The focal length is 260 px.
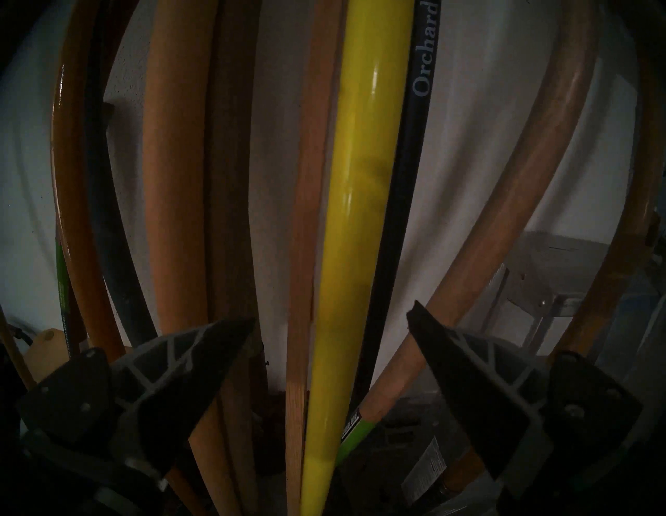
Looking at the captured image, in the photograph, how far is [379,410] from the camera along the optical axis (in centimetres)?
27.3

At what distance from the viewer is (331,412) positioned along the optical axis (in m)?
0.129

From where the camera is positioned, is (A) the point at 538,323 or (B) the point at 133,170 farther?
(B) the point at 133,170

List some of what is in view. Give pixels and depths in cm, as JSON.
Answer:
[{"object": "yellow broom handle", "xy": [357, 215], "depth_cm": 9.5}, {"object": "thin wooden stick", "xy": [301, 251], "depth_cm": 20.6}]

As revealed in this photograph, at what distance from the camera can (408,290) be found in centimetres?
37.5

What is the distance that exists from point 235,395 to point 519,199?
26.3 centimetres

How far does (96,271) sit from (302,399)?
21.4 cm

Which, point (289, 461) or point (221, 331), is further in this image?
point (289, 461)

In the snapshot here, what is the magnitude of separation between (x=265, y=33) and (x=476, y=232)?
0.241 metres

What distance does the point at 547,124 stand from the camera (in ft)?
0.431

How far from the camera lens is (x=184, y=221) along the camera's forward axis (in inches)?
5.00

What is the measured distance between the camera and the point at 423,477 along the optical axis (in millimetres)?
363

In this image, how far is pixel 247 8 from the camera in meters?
0.114

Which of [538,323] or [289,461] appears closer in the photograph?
[538,323]

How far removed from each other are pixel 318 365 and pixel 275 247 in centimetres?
20.6

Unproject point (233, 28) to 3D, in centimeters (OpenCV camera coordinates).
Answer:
(-5.1, -11.8, 11.3)

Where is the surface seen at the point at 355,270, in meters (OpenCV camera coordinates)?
(0.010, 0.007, 0.101)

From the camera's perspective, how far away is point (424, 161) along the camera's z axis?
27.6 cm
